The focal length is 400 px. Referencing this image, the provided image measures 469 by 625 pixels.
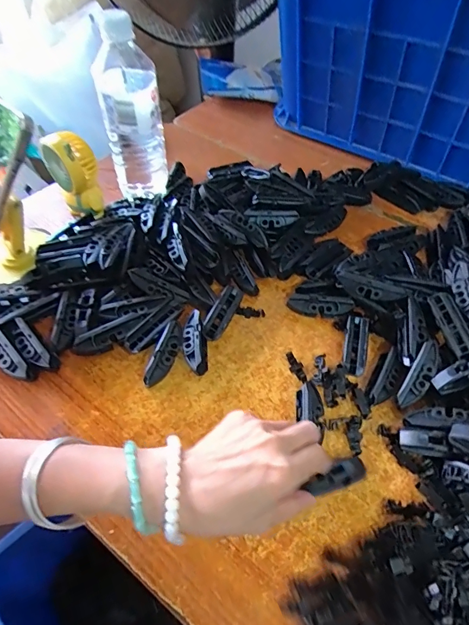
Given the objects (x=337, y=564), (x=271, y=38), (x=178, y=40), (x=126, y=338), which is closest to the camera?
(x=337, y=564)

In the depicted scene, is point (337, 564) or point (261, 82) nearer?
point (337, 564)

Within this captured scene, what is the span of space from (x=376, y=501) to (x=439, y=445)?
7.0 centimetres

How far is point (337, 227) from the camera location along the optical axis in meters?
0.531

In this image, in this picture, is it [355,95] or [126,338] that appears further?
[355,95]

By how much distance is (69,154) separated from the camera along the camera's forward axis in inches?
17.63

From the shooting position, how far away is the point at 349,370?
384 mm

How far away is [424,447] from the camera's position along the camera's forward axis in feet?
1.082

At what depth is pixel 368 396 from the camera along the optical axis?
373 mm

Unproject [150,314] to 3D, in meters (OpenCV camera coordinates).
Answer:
(-0.088, 0.003, 0.418)

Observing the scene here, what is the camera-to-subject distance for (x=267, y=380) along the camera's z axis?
0.393m

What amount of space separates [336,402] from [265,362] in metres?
0.080

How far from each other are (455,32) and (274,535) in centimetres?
55.2

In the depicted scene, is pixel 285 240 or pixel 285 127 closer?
pixel 285 240

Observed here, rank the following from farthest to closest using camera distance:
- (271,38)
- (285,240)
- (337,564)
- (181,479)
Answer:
(271,38)
(285,240)
(337,564)
(181,479)

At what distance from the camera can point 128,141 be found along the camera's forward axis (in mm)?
498

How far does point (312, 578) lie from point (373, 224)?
423 mm

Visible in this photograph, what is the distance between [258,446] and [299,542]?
0.332ft

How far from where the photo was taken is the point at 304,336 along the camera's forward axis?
42.5 centimetres

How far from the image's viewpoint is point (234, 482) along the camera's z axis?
10.12 inches

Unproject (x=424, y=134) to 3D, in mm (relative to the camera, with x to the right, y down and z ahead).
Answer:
(272, -254, 562)

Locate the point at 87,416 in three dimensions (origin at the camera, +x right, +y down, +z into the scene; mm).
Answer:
(-134, 95, 365)

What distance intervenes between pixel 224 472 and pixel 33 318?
28.0 centimetres
